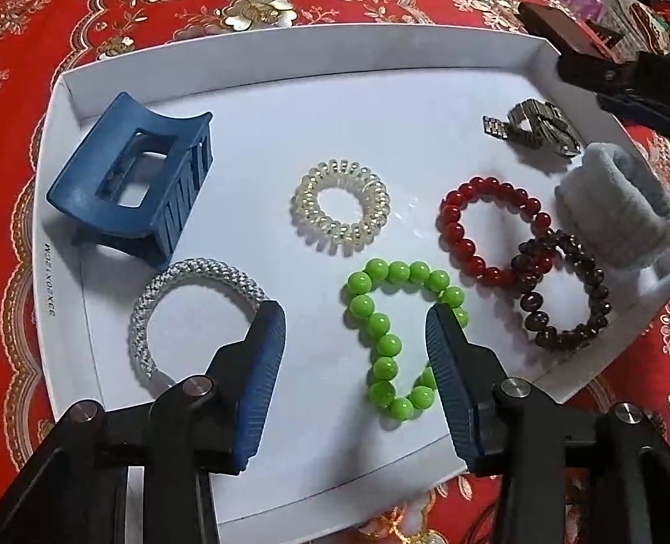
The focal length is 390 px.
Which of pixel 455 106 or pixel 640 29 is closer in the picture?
pixel 455 106

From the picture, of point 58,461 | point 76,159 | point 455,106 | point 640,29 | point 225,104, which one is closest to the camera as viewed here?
point 58,461

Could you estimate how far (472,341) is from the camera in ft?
0.54

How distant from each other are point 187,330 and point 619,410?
0.14 meters

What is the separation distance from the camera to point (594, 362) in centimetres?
14.4

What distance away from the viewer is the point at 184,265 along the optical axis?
0.483 ft

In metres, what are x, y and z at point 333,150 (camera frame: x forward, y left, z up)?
(0.190, 0.001, 0.060)

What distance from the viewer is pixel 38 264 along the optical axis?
4.34 inches

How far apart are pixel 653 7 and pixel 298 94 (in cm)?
334.7

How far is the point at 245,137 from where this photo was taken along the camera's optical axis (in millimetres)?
183

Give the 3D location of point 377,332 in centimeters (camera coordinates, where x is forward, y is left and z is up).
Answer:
(15.0, -1.6, -2.4)

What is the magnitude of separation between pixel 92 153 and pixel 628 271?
0.29 m

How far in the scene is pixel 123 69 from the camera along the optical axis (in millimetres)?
156

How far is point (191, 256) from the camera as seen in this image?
15.5 cm

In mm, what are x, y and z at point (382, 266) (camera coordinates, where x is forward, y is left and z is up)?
(161, -20, 2)

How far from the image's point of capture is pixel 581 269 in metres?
0.19

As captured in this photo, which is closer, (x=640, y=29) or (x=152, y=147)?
(x=152, y=147)

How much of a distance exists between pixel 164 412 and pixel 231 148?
0.453ft

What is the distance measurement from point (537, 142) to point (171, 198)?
0.21m

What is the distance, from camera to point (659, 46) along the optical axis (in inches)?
58.43

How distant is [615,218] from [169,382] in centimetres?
22.9

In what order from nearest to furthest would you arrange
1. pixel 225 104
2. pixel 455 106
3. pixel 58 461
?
pixel 58 461
pixel 225 104
pixel 455 106

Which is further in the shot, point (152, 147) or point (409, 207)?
point (409, 207)
